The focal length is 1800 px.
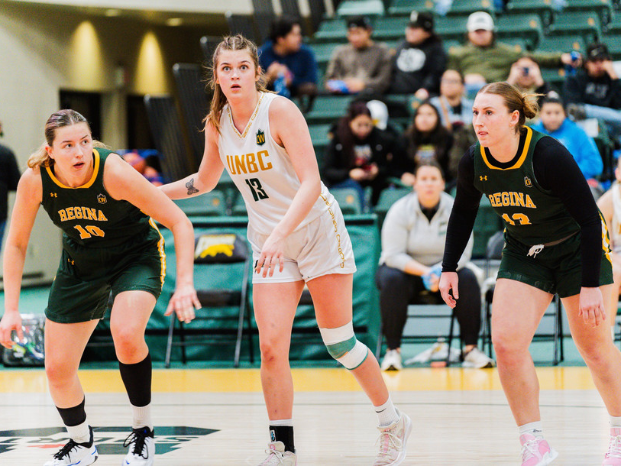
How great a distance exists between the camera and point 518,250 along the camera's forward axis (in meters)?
6.79

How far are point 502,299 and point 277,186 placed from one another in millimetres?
937

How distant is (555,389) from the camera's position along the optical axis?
1055 centimetres

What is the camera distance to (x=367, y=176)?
1577 centimetres

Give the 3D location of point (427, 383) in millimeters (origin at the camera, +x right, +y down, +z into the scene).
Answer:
(725, 931, 11153)

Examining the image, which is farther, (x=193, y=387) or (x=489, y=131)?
(x=193, y=387)

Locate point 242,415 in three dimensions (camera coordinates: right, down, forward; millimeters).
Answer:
(-356, 954, 9417)

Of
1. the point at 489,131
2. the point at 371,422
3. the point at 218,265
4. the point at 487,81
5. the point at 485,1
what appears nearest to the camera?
the point at 489,131

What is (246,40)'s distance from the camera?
22.0ft

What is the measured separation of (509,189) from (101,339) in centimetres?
743

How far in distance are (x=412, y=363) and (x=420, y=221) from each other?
3.31ft

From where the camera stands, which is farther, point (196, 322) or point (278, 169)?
point (196, 322)

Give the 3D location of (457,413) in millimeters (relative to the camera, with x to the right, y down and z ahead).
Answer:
(752, 926, 9219)

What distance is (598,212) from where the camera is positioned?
20.9 feet

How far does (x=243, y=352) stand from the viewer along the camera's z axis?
13.5 meters

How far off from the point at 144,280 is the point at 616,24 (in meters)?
16.3

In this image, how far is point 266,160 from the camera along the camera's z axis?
663 centimetres

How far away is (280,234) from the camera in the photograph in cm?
626

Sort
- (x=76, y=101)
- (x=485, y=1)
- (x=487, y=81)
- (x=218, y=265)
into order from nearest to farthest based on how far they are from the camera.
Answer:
(x=218, y=265) → (x=487, y=81) → (x=485, y=1) → (x=76, y=101)

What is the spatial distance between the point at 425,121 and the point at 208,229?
2.65 m

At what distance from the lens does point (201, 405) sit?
395 inches

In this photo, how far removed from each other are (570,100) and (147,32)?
13602 millimetres

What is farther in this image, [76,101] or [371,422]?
[76,101]
